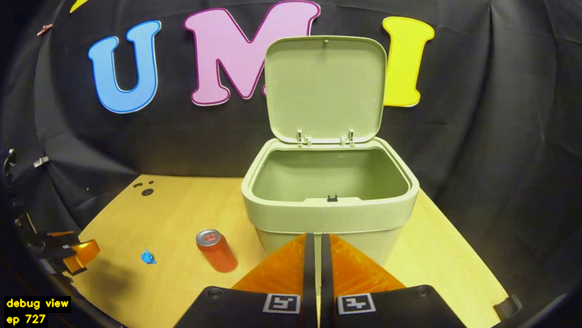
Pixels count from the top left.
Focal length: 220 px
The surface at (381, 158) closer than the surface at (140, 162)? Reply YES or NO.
YES
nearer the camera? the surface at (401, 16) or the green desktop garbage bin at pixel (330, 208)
green desktop garbage bin at pixel (330, 208)
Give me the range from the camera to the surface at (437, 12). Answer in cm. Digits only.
34.6
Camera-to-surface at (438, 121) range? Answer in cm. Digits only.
56.9
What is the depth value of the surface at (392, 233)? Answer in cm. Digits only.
22.0
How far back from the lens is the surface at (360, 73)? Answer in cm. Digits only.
30.0
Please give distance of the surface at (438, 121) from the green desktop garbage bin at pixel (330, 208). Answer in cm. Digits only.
60.5
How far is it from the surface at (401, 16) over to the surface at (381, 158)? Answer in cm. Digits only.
44.3
